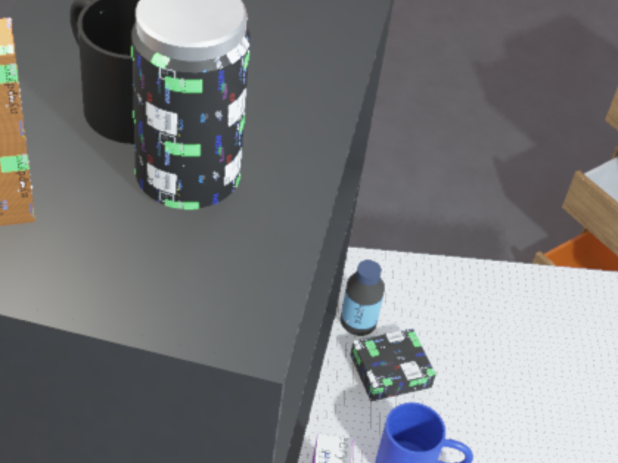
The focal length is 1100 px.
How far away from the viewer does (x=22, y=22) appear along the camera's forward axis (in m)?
0.930

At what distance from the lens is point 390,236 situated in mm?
2641

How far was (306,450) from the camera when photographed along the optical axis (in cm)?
127.8

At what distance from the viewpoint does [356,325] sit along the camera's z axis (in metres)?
1.382

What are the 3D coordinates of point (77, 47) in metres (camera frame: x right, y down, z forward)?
(-0.195, -0.155, 0.914)

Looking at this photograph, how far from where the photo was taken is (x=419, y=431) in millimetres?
1272

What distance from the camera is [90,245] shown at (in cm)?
76.8

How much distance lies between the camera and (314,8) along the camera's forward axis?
982 mm

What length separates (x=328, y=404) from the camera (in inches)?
52.10

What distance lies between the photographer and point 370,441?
1.295 m
